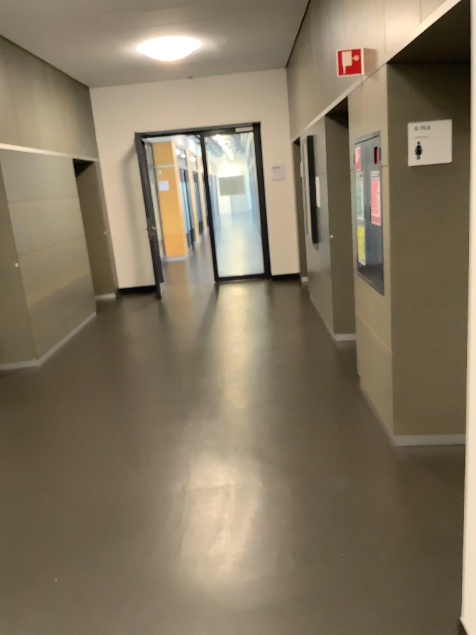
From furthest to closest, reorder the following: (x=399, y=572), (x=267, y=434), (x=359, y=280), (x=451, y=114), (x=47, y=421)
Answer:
(x=47, y=421)
(x=359, y=280)
(x=267, y=434)
(x=451, y=114)
(x=399, y=572)

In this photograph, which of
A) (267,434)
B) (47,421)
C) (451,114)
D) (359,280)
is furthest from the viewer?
(47,421)

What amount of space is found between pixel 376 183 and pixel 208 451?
74.8 inches

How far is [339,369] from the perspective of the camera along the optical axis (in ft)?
14.6

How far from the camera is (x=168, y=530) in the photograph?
100.0 inches

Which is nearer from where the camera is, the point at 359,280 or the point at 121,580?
the point at 121,580

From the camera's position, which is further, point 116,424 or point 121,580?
point 116,424

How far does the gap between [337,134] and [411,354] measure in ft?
8.04

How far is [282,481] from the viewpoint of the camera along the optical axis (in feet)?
9.43

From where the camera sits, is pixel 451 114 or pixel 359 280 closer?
pixel 451 114

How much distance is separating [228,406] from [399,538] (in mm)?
1751

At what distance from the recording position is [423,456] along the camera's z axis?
9.84 feet

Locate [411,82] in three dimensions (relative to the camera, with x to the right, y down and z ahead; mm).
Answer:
(870, -1138, 2666)

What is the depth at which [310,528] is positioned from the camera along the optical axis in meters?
2.46

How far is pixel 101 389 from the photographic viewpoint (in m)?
4.44

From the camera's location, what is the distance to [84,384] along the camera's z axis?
15.1 ft

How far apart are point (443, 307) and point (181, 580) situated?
1.90 meters

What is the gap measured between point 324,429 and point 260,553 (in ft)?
3.99

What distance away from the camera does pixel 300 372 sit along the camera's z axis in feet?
14.6

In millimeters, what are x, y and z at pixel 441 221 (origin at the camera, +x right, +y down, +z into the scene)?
(1070, -469, 2801)

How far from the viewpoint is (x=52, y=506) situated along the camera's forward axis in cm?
283

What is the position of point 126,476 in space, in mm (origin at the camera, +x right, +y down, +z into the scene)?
(-631, 946, 3057)

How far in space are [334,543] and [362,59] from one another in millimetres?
2476
